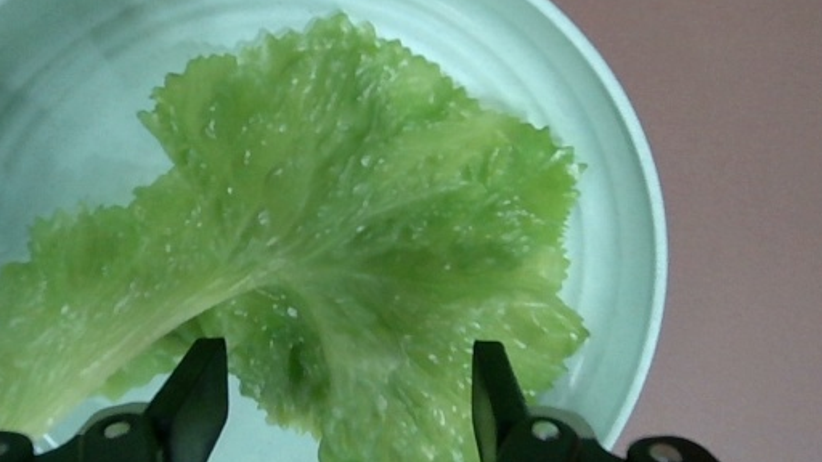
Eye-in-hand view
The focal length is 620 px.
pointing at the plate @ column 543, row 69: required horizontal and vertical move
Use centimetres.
5.0 centimetres to the right and 8.4 centimetres up.
